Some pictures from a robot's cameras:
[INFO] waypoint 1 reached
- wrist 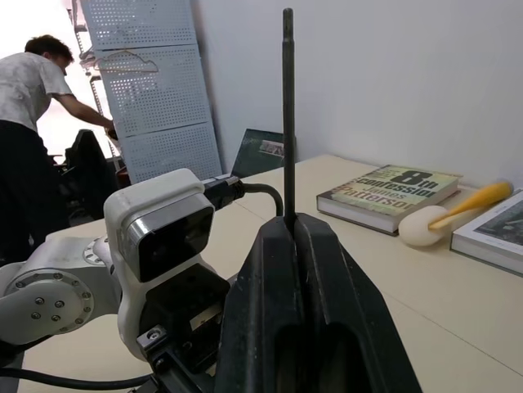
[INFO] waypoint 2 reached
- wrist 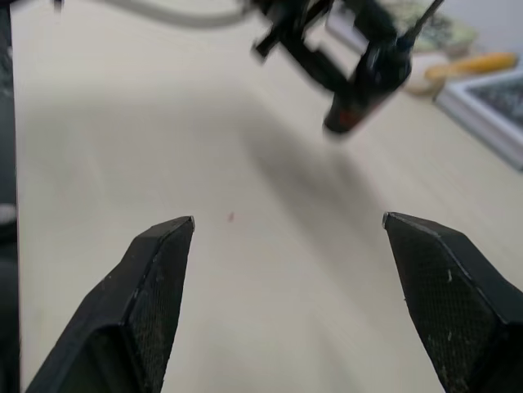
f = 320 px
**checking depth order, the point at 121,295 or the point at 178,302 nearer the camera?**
The point at 121,295

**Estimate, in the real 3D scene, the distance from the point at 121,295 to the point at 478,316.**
7 cm

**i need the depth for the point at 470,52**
63 cm

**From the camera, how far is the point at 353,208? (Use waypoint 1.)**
60 cm

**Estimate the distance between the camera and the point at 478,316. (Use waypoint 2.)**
6 cm

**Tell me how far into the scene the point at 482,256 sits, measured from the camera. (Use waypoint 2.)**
7 cm

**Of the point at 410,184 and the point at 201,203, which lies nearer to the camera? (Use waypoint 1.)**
The point at 201,203

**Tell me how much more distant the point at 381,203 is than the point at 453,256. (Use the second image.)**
26 cm

